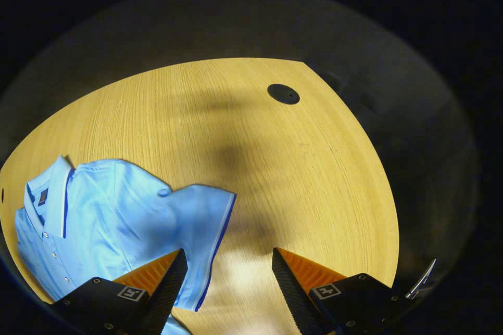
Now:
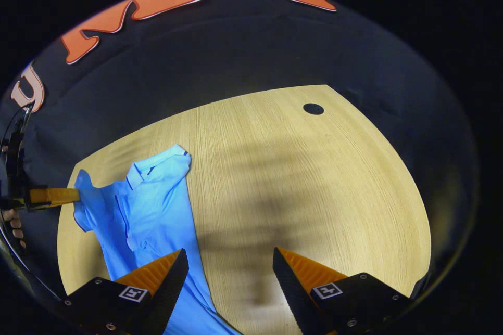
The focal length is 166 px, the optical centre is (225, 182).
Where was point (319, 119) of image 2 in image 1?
[293, 112]
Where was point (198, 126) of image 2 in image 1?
[93, 116]
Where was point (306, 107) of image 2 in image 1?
[273, 90]
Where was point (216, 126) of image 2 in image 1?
[116, 116]
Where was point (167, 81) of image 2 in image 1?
[64, 54]
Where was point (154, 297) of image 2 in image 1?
on the gripper
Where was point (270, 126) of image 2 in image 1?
[204, 118]
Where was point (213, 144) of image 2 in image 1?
[104, 154]
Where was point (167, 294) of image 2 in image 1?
on the gripper
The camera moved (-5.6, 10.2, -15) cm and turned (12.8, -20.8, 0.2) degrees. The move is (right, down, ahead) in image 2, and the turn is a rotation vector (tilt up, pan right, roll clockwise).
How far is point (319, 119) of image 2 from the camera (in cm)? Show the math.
Match in image 1: (293, 112)
Lens distortion: too large to triangulate
Estimated depth ~ 32.8 cm
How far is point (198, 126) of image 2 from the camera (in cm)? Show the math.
Match in image 1: (93, 116)
Lens distortion: too large to triangulate
Estimated depth ~ 42.2 cm
